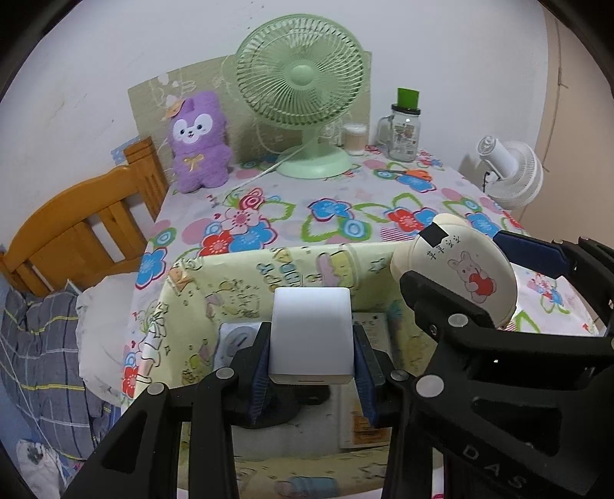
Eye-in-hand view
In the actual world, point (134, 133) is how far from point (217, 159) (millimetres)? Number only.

254

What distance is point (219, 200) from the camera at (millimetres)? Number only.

410

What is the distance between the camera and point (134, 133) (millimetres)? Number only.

378

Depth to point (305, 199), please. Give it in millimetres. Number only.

393

